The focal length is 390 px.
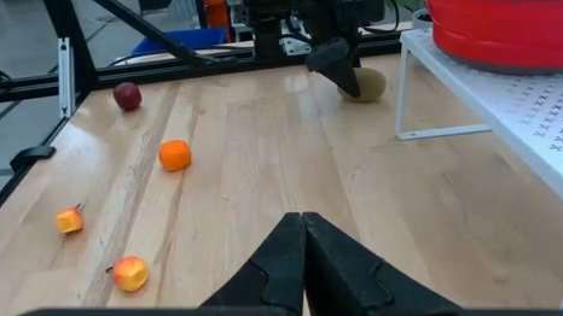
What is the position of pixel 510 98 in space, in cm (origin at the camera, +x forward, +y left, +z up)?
(29.4, -16.8, 4.4)

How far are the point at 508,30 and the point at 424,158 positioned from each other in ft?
0.68

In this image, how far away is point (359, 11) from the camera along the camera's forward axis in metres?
0.53

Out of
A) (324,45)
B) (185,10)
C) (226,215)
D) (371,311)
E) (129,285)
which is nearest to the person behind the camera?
(371,311)

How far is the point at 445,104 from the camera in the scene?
576mm

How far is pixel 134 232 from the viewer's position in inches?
16.00

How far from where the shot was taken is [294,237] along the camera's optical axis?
3.42 inches

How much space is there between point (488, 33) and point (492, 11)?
2.1 cm

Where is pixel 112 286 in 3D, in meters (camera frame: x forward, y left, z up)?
(0.347, 0.155, -0.118)

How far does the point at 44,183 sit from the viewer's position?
19.47 inches

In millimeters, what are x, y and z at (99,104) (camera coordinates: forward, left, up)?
(695, 333, 98)

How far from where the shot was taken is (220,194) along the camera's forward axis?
448 mm

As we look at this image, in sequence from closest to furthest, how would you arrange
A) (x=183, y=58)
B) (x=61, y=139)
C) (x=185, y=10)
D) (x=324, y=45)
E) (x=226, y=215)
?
(x=226, y=215) < (x=324, y=45) < (x=61, y=139) < (x=183, y=58) < (x=185, y=10)

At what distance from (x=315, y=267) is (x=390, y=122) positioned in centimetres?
49.1

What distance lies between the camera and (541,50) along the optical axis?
29.2 centimetres

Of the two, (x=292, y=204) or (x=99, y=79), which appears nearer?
(x=292, y=204)

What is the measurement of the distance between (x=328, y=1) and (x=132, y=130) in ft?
1.14

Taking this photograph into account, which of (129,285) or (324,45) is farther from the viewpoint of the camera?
(324,45)

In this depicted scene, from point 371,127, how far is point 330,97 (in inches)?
4.50

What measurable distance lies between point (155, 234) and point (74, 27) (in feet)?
1.61

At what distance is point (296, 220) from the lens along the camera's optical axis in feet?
0.33

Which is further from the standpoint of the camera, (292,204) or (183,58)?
(183,58)

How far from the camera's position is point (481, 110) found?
293 millimetres
